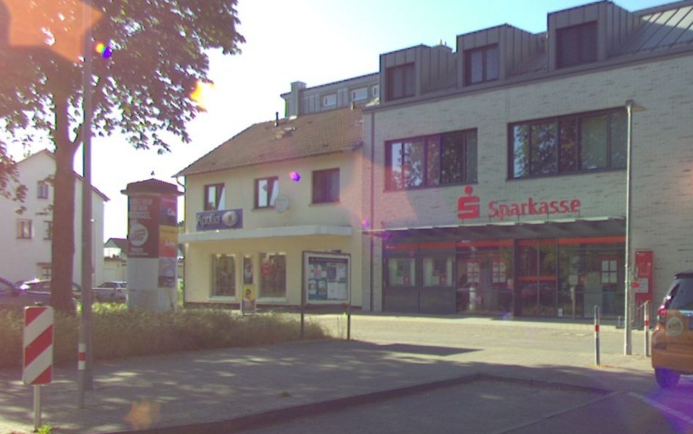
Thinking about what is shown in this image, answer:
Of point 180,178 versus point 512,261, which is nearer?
point 512,261

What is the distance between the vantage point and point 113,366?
13.6 metres

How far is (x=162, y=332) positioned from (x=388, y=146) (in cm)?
1404

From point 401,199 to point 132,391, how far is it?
1688 cm

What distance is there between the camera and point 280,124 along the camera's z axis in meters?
37.3

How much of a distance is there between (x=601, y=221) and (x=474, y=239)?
4546 millimetres

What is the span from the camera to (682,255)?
1936cm

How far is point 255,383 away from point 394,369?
99.0 inches

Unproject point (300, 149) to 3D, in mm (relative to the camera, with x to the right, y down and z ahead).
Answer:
(-1871, -2695, 31336)

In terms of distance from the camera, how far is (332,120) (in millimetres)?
33745

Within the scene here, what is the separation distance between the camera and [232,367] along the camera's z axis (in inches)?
514

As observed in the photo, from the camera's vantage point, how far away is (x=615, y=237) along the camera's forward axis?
68.0 ft

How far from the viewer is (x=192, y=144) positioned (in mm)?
17580

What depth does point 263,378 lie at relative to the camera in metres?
11.4

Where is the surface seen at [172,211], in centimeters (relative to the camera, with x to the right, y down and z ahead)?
(-481, -12, 2140)

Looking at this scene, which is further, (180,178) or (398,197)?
(180,178)

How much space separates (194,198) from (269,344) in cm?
1938

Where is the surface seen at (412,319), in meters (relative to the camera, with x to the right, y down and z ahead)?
(2.20, 3.30, 24.16)

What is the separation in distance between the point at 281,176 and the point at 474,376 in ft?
69.4

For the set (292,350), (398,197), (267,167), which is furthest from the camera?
(267,167)

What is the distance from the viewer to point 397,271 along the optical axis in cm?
2677

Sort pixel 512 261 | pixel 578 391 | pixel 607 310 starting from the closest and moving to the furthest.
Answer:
pixel 578 391
pixel 607 310
pixel 512 261

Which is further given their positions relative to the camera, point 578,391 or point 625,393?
point 578,391
